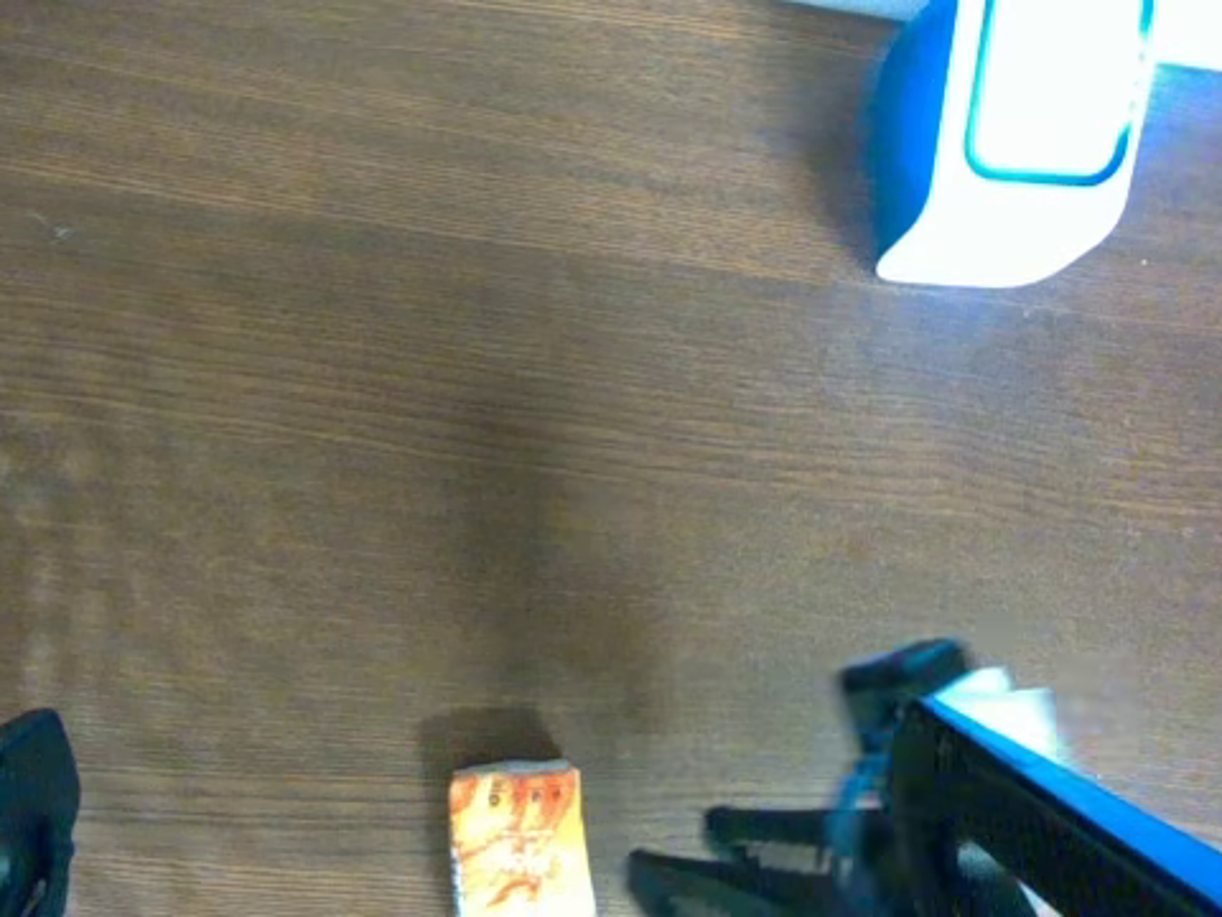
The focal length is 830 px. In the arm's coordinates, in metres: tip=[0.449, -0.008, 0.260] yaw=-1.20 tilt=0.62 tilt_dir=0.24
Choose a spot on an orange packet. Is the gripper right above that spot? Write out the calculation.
Orange packet: at (523, 877)
Going straight down, the gripper lands at: (424, 636)
Offset right in the image ~ 0.040 m
Offset up in the image ~ -0.092 m
Image right, in the arm's axes = (cos(yaw), sin(yaw)) = (cos(-1.20), sin(-1.20)) = (0.362, -0.932)
Image up, in the arm's axes = (-sin(yaw), cos(yaw)) = (0.932, 0.362)
Move = offset right * image right + offset up * image up = 0.040 * (0.362, -0.932) + (-0.092) * (0.932, 0.362) = (-0.071, -0.071) m
Target = tip + move = (0.449, -0.008) + (-0.071, -0.071) = (0.378, -0.079) m
Distance to move = sqrt((-0.071)**2 + (-0.071)**2) = 0.100 m
Lined up (within 0.02 m)? 0.100 >= 0.02, so no
